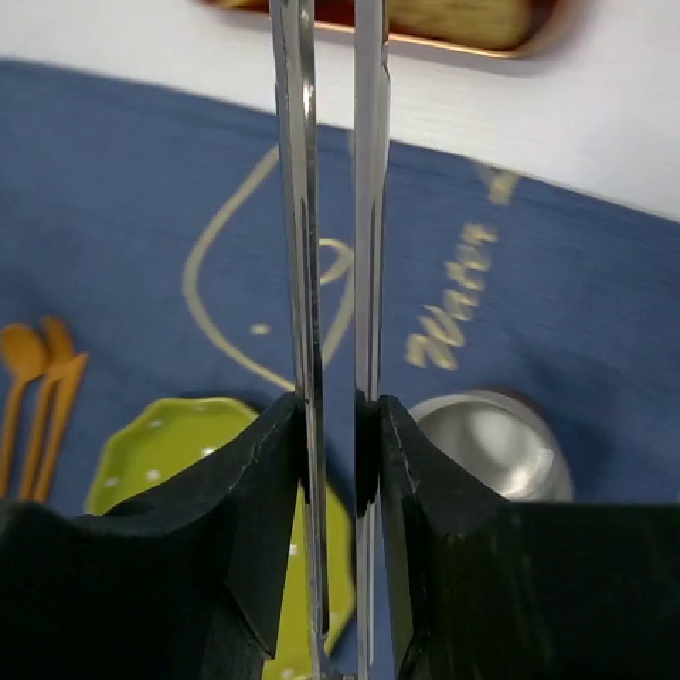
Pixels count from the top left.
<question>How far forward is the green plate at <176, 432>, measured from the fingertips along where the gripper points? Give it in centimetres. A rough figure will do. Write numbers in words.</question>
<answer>eleven centimetres</answer>
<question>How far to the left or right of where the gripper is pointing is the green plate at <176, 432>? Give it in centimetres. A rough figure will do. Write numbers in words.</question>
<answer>twelve centimetres to the left</answer>
